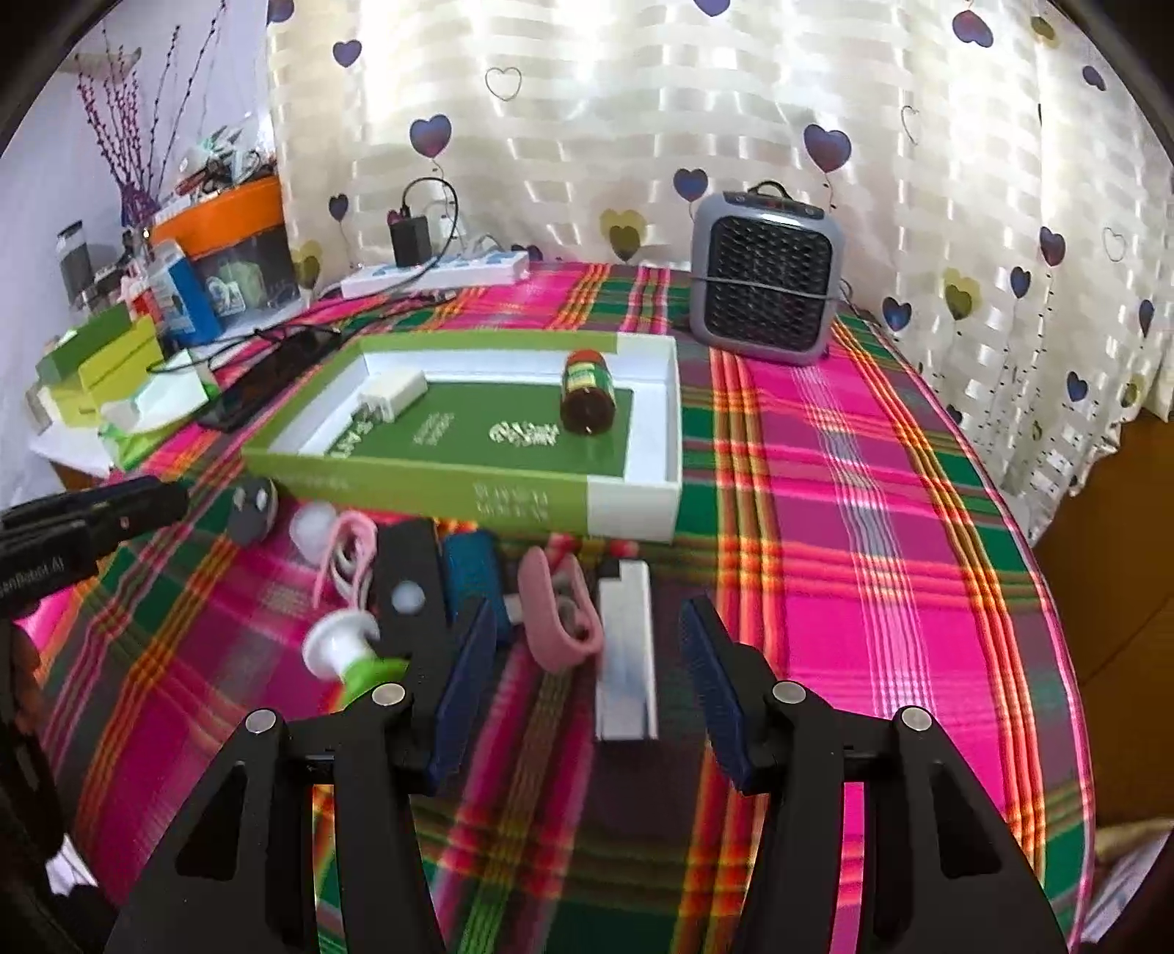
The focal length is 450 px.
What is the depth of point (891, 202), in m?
0.359
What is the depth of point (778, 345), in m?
0.312
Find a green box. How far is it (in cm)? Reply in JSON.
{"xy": [637, 505], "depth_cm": 18.3}
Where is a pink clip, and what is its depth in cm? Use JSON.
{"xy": [556, 650], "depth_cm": 14.4}
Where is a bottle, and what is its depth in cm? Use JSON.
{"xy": [588, 392], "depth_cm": 23.6}
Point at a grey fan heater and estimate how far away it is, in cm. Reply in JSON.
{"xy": [768, 256], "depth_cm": 27.5}
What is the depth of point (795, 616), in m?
0.167
